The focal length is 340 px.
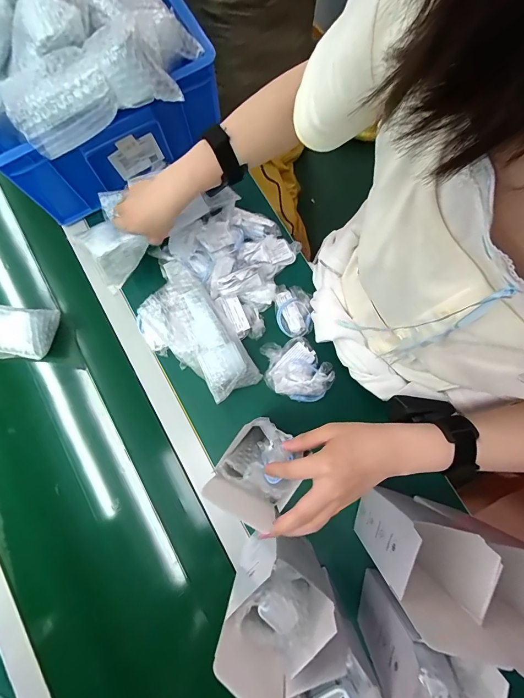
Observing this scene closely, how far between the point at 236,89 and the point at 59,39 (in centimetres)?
93.3

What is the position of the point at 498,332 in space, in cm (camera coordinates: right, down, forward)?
(15.8, -1.1, 22.9)

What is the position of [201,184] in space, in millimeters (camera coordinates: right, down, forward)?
(-73, -197, 411)

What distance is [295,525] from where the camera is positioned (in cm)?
30.3

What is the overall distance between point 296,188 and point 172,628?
1.449 m

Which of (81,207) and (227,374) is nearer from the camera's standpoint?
(227,374)

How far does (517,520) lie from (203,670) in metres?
0.842

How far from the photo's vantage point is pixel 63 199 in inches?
22.73

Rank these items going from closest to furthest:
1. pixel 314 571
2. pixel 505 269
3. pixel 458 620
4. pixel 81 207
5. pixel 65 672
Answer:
pixel 505 269
pixel 458 620
pixel 314 571
pixel 81 207
pixel 65 672

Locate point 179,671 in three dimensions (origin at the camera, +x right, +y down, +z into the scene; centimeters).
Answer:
(-19.6, 76.2, 81.2)

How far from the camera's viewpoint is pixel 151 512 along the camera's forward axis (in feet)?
1.728

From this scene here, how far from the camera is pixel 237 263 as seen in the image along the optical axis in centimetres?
57.1

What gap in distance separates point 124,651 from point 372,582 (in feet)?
2.358

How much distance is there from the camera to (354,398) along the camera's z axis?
1.790ft

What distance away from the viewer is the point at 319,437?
33.8 centimetres

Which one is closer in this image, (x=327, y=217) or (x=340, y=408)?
(x=340, y=408)

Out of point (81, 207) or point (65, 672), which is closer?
point (81, 207)

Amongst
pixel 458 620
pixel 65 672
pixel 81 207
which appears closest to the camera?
pixel 458 620

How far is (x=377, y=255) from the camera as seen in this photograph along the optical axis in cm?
28.8

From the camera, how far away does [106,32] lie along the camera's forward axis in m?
0.410

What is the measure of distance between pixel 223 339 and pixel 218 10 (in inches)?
46.07

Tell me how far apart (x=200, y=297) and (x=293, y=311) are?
5.90 inches

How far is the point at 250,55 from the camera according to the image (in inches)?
44.26
